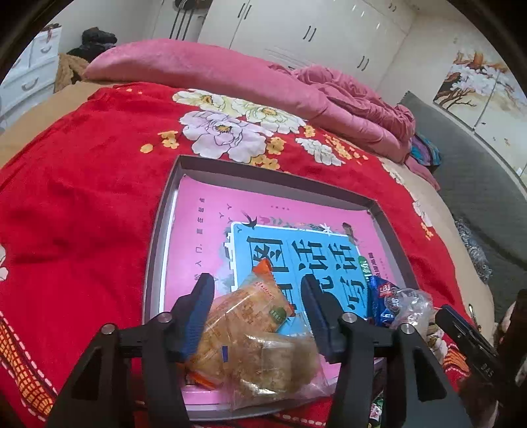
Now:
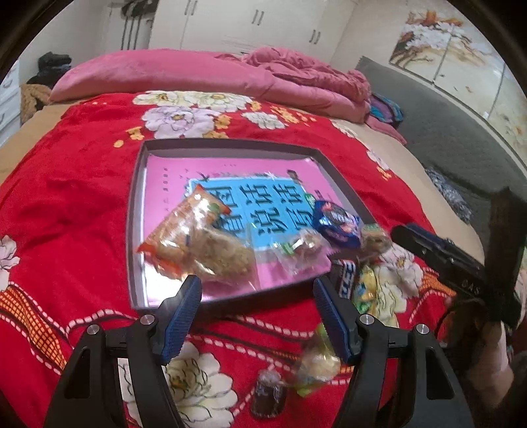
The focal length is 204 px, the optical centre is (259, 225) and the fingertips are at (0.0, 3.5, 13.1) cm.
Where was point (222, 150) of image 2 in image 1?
[274, 186]
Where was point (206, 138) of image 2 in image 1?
[259, 167]
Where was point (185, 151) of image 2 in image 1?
[230, 179]
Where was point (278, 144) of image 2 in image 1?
[336, 189]
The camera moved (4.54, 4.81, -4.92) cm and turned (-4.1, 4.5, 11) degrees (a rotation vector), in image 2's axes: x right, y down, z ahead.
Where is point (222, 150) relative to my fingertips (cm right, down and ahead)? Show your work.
In image 1: (274, 186)
Lens distortion: too large to triangulate
Depth by eye ≈ 29.5 cm
Right of the camera ≈ -5.8 cm
Down from the camera ≈ -11.6 cm
From the fingertips = (right, down, depth) − fingertips = (-5.8, -11.6, 29.5) − (0.0, 3.5, 13.1) = (-5.8, -15.1, 16.4) cm
If I closed now, would that point be between the fingertips? no
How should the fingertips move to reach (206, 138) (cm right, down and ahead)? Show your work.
In image 1: (259, 167)
Lens distortion: too large to triangulate
Depth by eye ≈ 27.3 cm
Right of the camera ≈ -7.8 cm
Down from the camera ≈ -12.9 cm
From the fingertips = (right, down, depth) − fingertips = (-7.8, -12.9, 27.3) − (0.0, 3.5, 13.1) = (-7.8, -16.4, 14.2) cm
If I closed now, would that point be between the fingertips? no
